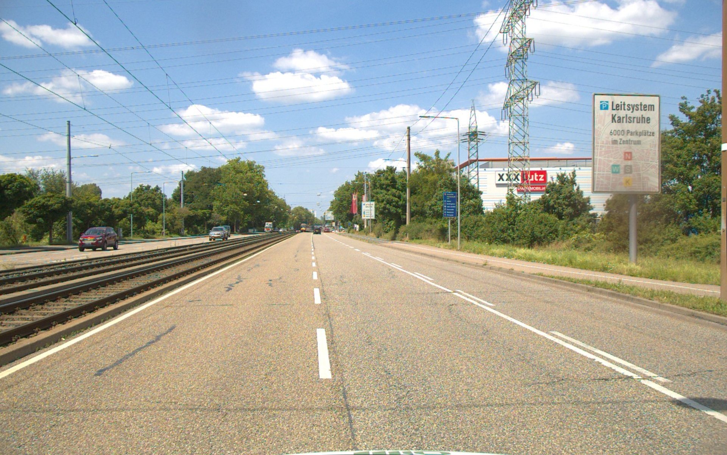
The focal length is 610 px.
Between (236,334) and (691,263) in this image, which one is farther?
(691,263)

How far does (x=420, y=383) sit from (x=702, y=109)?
107 ft

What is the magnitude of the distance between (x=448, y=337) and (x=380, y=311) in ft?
9.14

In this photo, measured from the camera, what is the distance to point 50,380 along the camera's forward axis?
244 inches

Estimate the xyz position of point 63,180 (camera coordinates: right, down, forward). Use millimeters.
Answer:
(-32774, -4419, 65375)

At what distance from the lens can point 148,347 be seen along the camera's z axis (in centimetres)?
786

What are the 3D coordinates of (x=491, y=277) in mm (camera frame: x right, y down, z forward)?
(3742, 1579, 18805)

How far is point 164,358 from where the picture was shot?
23.8 feet

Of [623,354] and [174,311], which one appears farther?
[174,311]

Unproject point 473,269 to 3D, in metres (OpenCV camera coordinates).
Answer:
(3.91, 1.62, 23.00)

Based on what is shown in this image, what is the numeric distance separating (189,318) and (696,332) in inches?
317

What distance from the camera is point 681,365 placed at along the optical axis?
699 centimetres

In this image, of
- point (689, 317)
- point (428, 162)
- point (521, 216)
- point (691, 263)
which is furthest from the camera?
point (428, 162)

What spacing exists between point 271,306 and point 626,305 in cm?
704

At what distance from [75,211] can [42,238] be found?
30.4 feet

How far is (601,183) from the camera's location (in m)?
20.7

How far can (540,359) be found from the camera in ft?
23.8

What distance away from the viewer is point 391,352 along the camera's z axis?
7.66m

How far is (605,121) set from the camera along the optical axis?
67.9ft

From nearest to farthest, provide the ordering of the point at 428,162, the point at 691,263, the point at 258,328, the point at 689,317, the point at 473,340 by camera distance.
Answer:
1. the point at 473,340
2. the point at 258,328
3. the point at 689,317
4. the point at 691,263
5. the point at 428,162

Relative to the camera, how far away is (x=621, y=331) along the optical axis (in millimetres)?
9228

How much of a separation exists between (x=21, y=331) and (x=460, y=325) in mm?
7273

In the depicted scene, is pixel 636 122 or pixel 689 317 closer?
pixel 689 317
